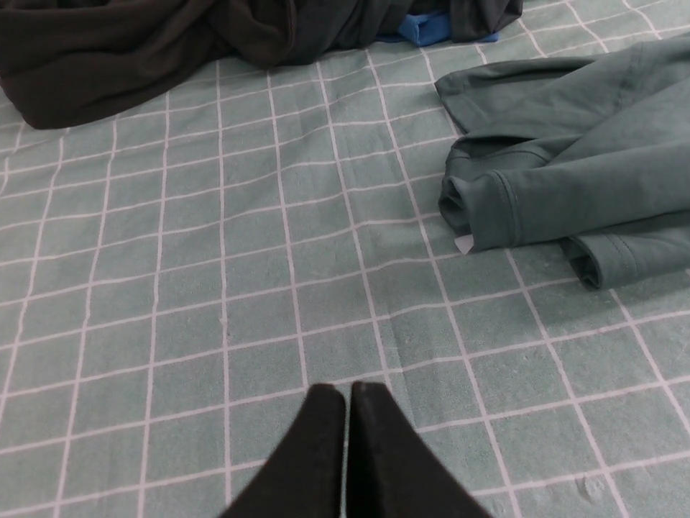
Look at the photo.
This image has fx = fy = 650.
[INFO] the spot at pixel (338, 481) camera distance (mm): 85
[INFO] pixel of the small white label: (463, 244)
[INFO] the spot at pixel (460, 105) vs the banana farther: not in the image
